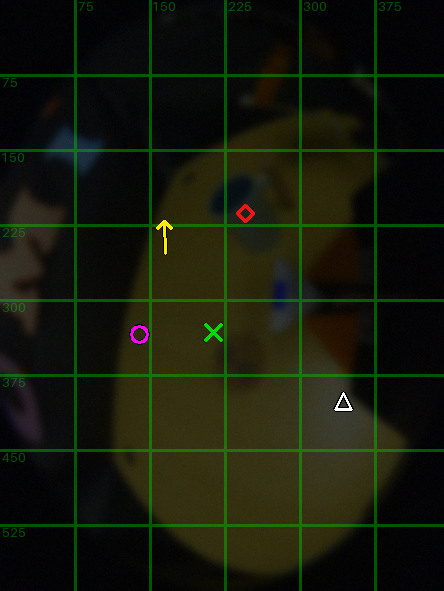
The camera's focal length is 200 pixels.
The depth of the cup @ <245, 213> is 8.1 inches.
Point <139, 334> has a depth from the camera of 16.7 inches.
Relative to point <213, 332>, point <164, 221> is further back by 9.8 inches.
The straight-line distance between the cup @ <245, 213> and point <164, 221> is 16.6 inches.
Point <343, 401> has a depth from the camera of 5.7 inches.
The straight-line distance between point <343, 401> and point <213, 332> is 8.6 inches.
